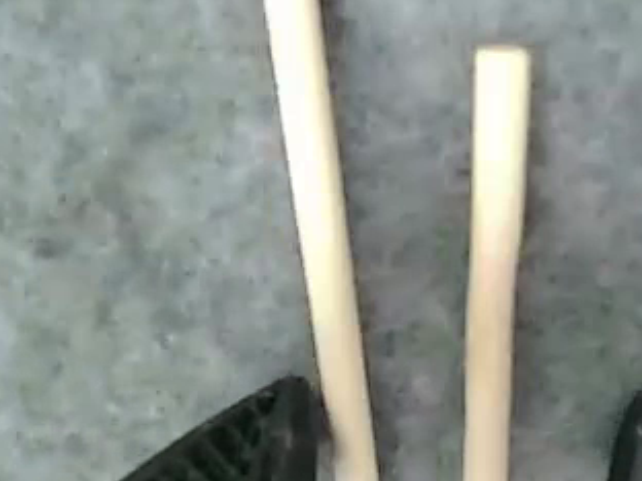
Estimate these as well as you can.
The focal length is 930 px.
Operator: please estimate depth for the point at (23, 46)
1: 108 mm 2: 214 mm
Robot: 1
Operator: How far is the point at (15, 276) from me, looking through this camera?
1: 118 mm 2: 246 mm
Robot: 1
Operator: How far off is the point at (15, 276) from the point at (23, 46)?
1: 28 mm 2: 44 mm
Robot: 1
Operator: I need to know if the point at (299, 206) is closer than 50 mm to the camera.
1: Yes 2: No
Robot: 2
Operator: dist the point at (457, 196) to the point at (630, 286)?
Robot: 25 mm
Operator: Checking: how far is the point at (77, 467) from my camera right now?
1: 127 mm 2: 81 mm 3: 310 mm 4: 198 mm
Robot: 1
Operator: Checking: how far is the point at (630, 286) from my camera right now?
1: 112 mm 2: 165 mm 3: 77 mm
Robot: 1
Operator: What distance separates the point at (1, 436) from the camera?
1: 204 mm 2: 126 mm 3: 48 mm 4: 78 mm
Robot: 2
